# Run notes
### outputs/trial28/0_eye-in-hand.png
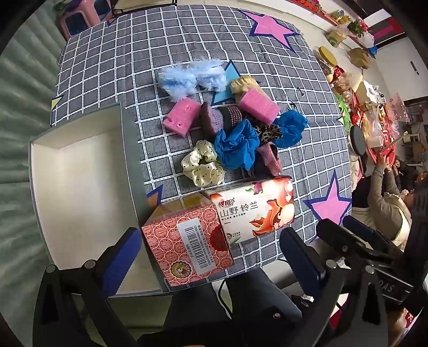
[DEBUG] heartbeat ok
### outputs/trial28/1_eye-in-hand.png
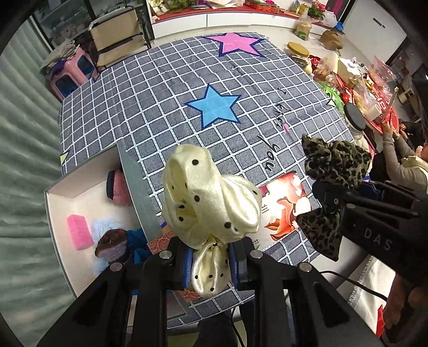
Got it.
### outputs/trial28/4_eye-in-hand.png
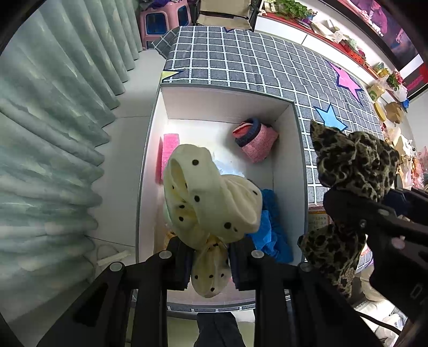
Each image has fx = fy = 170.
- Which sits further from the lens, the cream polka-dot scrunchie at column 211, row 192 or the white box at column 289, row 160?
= white box
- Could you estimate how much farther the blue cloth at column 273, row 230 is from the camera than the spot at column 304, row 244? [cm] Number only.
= 10.7
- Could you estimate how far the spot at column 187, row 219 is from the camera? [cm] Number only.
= 7.6
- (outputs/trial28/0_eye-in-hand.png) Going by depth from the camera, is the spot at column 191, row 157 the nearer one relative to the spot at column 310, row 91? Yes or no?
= yes
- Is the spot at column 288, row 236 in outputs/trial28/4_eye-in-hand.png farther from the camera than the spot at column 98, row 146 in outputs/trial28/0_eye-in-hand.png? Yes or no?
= no
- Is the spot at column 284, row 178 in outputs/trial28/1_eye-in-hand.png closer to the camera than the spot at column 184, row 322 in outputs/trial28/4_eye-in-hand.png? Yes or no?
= yes
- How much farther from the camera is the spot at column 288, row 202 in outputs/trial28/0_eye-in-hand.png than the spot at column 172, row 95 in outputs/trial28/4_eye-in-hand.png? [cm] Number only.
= 5.2
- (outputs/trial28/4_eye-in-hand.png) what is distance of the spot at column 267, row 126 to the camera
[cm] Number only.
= 26.6
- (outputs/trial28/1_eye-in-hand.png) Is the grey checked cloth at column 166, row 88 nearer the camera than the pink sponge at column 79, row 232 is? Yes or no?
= no
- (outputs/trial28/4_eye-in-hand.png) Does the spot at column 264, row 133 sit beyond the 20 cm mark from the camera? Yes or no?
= yes
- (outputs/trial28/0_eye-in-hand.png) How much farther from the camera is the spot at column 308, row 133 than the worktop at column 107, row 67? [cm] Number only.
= 9.7
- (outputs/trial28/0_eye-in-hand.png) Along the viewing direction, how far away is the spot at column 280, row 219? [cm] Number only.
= 26.4
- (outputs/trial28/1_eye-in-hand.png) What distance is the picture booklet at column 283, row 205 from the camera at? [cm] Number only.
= 23.9
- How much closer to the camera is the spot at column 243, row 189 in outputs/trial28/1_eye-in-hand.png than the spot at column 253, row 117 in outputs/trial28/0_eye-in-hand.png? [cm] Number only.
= 19.5
